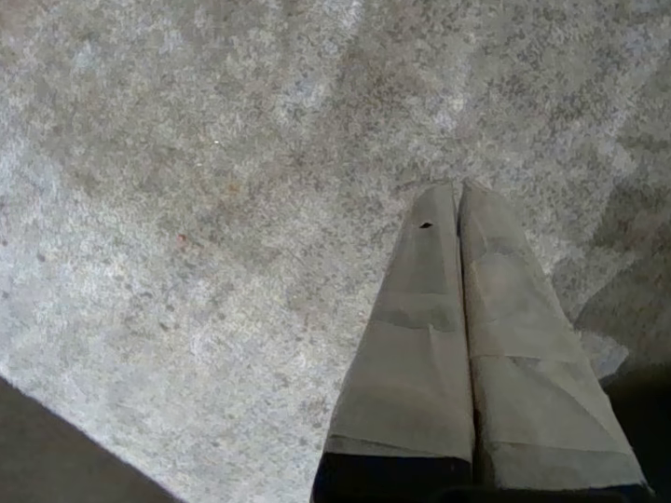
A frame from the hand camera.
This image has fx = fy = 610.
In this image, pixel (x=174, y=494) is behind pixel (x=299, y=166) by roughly 166 mm.
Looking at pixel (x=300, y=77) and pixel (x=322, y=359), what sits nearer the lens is pixel (x=300, y=77).
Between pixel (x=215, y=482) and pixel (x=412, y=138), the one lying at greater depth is pixel (x=215, y=482).
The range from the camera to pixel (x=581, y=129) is 400 mm.
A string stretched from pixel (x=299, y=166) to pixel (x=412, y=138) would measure 85 mm.
